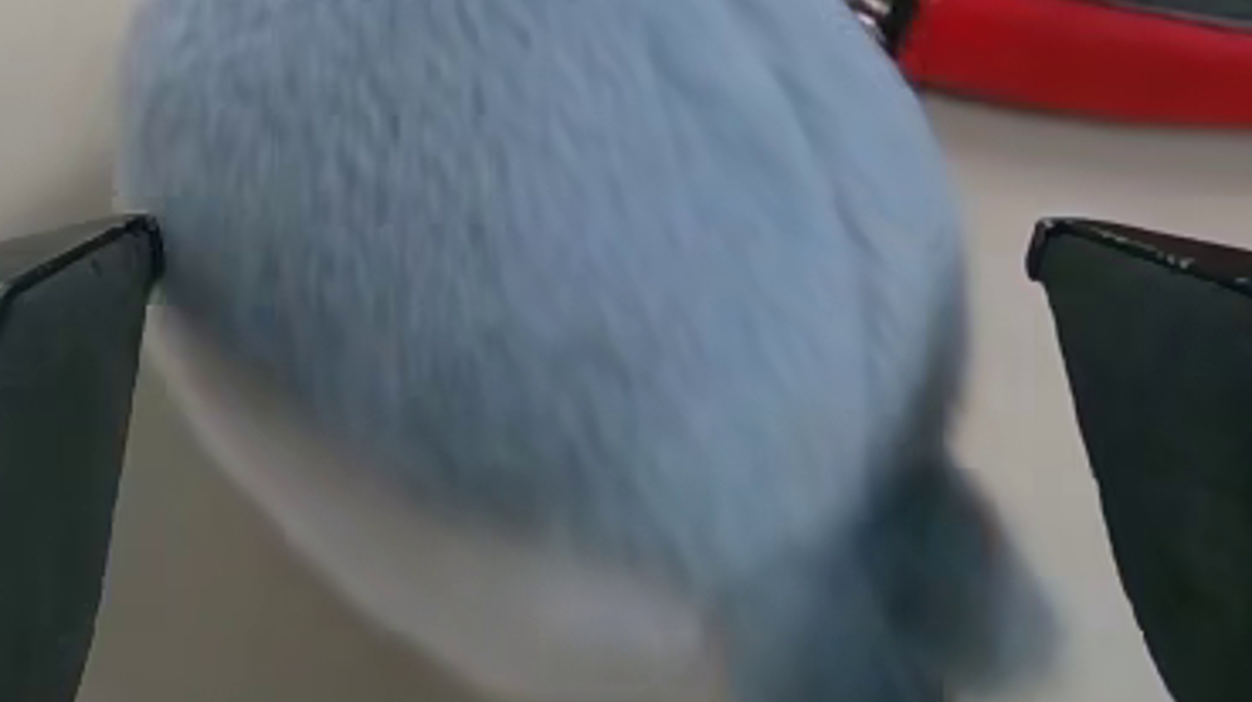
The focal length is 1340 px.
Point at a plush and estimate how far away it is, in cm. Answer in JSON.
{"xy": [547, 225], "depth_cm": 8.7}
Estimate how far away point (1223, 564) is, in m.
0.08
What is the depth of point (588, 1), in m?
0.09
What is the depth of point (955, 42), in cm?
15.9
